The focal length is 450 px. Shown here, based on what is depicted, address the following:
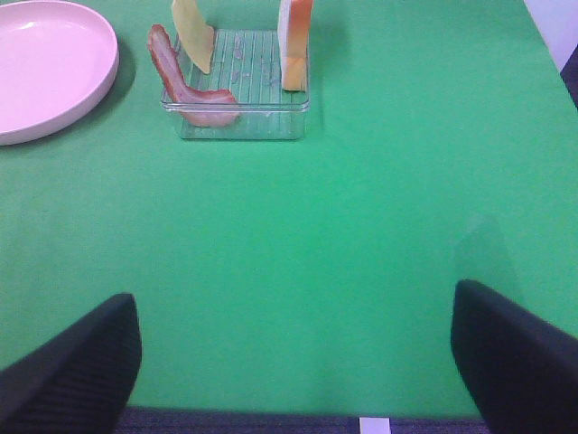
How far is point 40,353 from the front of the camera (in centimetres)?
8.8

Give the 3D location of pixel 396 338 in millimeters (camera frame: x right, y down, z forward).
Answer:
(78, 100, 329)

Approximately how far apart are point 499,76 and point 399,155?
16.3 cm

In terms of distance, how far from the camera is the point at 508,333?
0.09 meters

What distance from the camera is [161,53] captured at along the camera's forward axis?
15.72 inches

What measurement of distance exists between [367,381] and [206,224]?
17.7cm

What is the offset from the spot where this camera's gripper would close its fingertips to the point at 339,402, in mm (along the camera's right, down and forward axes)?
(33, 104, 185)

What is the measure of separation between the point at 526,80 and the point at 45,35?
1.746 feet

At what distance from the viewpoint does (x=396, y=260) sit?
36.4 centimetres

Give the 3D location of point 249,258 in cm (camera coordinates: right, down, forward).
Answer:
(-3.2, 4.6, 36.6)

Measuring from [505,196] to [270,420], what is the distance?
0.27 metres

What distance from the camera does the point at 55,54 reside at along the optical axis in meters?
0.50

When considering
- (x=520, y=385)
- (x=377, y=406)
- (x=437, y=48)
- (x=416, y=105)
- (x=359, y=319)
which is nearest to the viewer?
(x=520, y=385)

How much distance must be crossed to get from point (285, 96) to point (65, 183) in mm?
227

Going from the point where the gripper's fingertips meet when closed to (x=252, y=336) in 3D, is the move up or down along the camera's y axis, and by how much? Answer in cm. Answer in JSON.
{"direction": "down", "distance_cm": 6.7}

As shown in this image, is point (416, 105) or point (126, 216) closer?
point (126, 216)

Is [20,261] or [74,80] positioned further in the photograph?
[74,80]

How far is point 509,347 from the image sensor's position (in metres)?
0.09

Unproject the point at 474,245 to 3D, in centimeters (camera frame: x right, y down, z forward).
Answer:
(15.2, 3.6, 37.2)

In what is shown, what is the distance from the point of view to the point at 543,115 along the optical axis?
0.46 meters

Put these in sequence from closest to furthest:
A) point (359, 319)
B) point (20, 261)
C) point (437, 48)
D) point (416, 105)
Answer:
point (359, 319) < point (20, 261) < point (416, 105) < point (437, 48)

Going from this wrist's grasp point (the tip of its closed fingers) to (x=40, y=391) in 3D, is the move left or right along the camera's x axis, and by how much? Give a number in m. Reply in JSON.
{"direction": "left", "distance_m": 0.041}

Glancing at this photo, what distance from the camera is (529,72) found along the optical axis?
1.609 ft

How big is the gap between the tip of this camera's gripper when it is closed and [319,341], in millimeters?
220

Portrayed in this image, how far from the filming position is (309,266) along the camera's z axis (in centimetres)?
36.2

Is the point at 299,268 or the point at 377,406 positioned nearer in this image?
the point at 377,406

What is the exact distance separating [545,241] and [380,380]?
0.18 meters
